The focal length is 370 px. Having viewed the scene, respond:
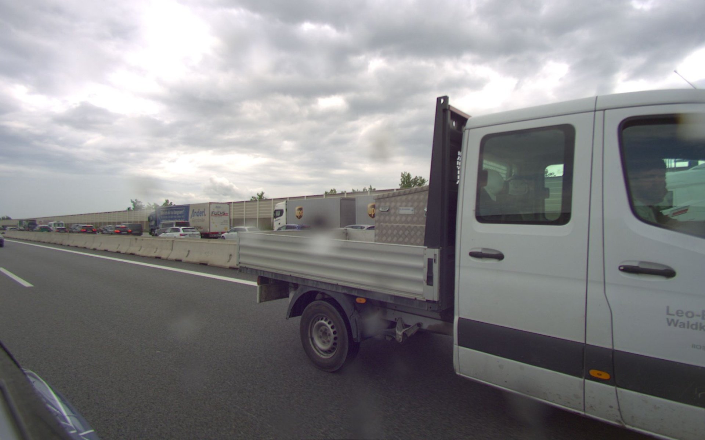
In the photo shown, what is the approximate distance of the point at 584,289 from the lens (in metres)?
2.31

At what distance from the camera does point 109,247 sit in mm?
20101

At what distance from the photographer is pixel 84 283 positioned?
969cm

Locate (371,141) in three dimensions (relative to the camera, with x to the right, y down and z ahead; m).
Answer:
(0.24, -0.72, 3.51)

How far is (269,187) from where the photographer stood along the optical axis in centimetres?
433

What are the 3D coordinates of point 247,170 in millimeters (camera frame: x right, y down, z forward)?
(-1204, -570, 4442)

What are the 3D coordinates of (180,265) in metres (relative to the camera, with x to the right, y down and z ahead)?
(-6.20, 1.69, 13.62)

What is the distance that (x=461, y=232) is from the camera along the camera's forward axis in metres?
2.75

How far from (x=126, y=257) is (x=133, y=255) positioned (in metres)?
0.59

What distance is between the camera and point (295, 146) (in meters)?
4.04

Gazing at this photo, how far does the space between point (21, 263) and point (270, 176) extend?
1675cm

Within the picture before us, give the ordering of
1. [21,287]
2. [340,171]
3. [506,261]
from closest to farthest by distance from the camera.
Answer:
[506,261], [340,171], [21,287]

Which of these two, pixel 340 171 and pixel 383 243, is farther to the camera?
pixel 340 171

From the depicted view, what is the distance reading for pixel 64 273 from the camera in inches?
458

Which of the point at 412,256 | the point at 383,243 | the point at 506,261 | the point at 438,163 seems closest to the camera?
the point at 506,261

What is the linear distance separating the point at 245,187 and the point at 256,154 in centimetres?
41

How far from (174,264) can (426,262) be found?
523 inches

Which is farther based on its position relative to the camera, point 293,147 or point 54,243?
point 54,243

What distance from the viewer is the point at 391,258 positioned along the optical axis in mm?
3115

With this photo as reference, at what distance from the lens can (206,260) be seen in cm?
1299

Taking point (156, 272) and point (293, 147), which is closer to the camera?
point (293, 147)

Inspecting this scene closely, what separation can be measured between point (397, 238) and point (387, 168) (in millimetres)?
660

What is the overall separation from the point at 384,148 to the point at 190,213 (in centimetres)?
4362
